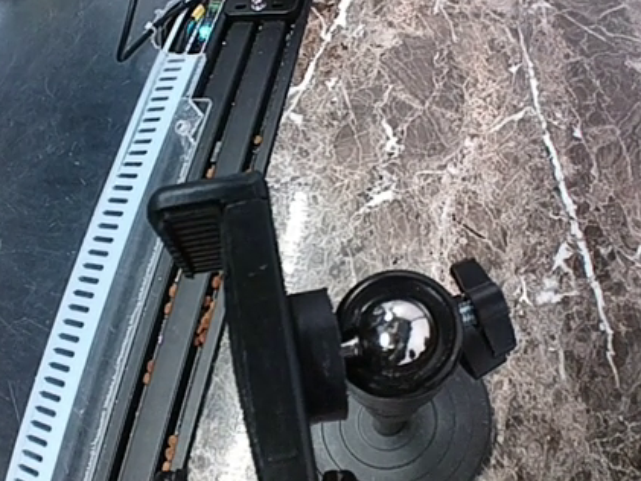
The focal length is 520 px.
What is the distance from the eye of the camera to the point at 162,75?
423 millimetres

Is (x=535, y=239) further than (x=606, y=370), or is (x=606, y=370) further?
(x=535, y=239)

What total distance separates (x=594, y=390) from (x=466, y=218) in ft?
0.435

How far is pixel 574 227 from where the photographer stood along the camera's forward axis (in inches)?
12.20

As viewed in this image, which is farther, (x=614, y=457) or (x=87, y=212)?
(x=87, y=212)

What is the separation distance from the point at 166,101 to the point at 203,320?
19.3cm

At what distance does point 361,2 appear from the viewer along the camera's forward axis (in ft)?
1.397

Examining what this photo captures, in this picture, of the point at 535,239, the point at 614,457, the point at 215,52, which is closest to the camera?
the point at 614,457

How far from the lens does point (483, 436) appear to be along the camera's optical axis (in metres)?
0.264

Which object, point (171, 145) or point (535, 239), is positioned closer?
point (535, 239)

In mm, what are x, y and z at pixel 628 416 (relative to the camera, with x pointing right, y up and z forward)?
(180, -100, 256)

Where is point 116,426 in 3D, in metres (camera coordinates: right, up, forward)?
(-0.126, -0.119, 0.298)

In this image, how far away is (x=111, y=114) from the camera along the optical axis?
1.349 ft

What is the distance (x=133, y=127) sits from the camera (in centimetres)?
40.2

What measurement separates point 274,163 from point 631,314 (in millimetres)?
258

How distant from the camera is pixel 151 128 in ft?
1.304

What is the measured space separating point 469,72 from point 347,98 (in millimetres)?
96

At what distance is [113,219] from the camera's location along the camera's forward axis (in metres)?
0.364

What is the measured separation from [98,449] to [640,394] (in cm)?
33.1

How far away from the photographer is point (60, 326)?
33.3 centimetres

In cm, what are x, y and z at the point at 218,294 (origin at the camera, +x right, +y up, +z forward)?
(-6.6, -3.5, 33.2)

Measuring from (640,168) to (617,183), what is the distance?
2.5 cm

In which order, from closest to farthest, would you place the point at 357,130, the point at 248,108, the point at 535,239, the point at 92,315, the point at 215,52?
the point at 535,239, the point at 92,315, the point at 357,130, the point at 248,108, the point at 215,52
